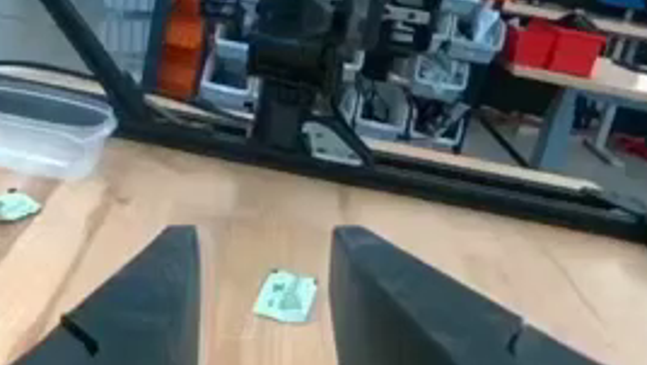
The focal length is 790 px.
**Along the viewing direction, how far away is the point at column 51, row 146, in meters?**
0.611

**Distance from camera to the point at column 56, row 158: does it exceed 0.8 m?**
no

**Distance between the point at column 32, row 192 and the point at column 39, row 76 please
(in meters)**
0.256

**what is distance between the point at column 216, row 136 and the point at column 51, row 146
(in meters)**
0.187

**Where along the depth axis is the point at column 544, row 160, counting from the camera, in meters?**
2.613

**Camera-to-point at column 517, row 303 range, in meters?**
0.611

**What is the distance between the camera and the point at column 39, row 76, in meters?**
0.794

